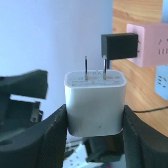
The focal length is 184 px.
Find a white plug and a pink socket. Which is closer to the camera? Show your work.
White plug: at (95, 94), depth ≈ 11.7 cm
Pink socket: at (154, 43), depth ≈ 25.9 cm
Compare the depths: 11.7 < 25.9
Answer: white plug
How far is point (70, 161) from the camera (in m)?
0.478
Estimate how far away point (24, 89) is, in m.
0.256
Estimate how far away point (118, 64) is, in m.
0.589
